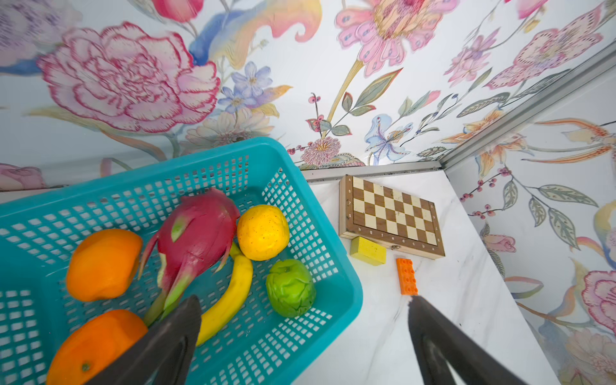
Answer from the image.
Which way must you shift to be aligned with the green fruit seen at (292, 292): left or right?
left
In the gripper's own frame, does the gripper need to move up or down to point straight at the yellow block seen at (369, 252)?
down
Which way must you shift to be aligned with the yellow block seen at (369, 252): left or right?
right
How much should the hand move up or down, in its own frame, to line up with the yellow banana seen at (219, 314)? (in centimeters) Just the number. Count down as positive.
16.8
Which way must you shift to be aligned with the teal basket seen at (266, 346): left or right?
left
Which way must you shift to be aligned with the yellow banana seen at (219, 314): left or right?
left
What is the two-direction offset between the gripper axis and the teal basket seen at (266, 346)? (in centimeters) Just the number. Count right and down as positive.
-4.5, 19.5
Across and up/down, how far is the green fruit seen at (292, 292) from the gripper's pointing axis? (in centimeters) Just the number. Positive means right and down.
-1.4, 15.4
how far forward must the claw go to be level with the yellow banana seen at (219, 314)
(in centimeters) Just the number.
11.5
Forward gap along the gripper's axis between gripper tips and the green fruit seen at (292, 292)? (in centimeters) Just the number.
13.4
